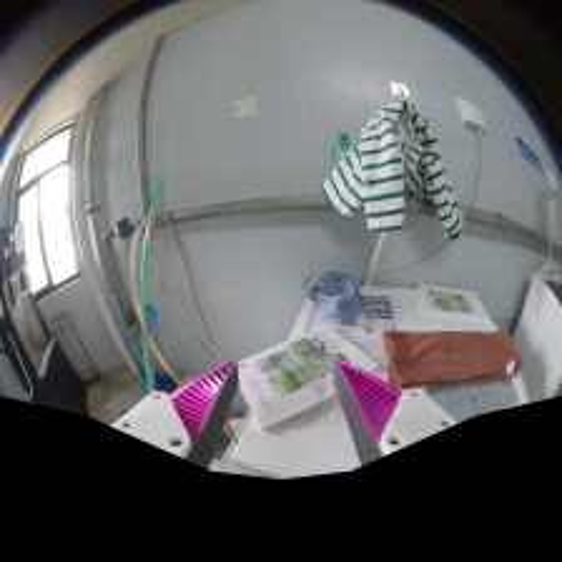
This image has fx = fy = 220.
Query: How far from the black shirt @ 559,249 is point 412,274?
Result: No black shirt visible
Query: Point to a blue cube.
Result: Not found
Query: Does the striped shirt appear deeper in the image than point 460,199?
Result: No
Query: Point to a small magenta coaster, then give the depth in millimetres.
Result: Not visible
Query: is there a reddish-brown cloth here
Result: Yes
